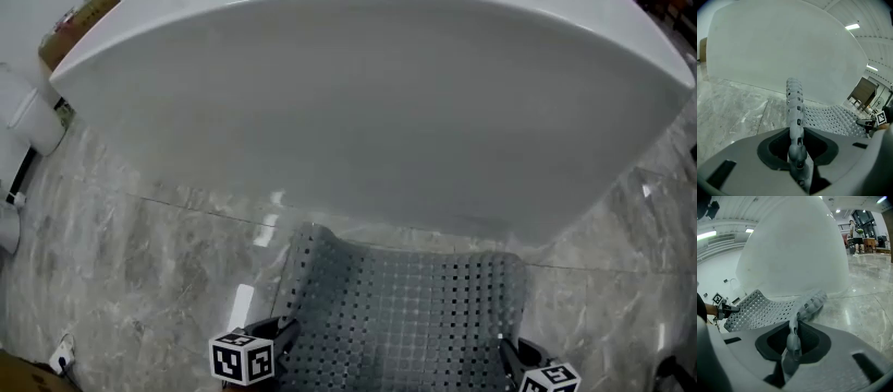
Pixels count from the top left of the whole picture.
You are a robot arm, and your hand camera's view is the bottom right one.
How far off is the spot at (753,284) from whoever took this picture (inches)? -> Roughly 25.2 in from the viewpoint.
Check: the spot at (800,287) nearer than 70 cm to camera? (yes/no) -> yes
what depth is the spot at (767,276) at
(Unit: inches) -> Its depth is about 17.4 in.
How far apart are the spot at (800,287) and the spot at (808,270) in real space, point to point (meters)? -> About 0.122 m, straight-line.
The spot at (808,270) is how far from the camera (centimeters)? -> Around 28.1 cm.
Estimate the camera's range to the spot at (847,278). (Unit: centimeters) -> Approximately 22.1 cm.
